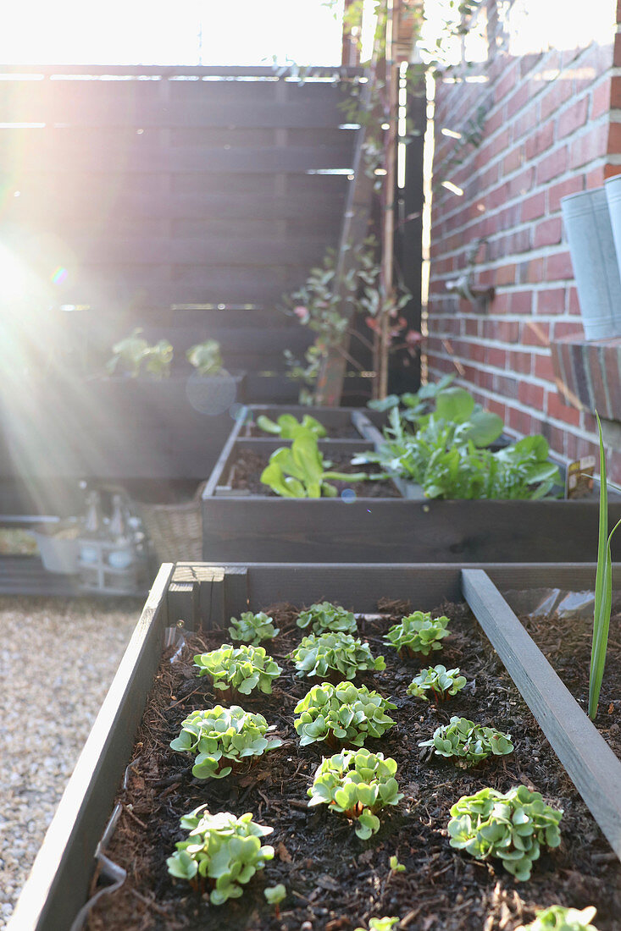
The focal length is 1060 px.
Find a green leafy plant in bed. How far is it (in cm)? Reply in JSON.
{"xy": [462, 454], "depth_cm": 190.2}
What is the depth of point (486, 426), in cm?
212.9
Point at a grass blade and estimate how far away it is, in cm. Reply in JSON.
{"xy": [600, 590], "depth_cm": 129.9}
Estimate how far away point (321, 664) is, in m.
1.402
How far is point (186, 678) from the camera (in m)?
1.418
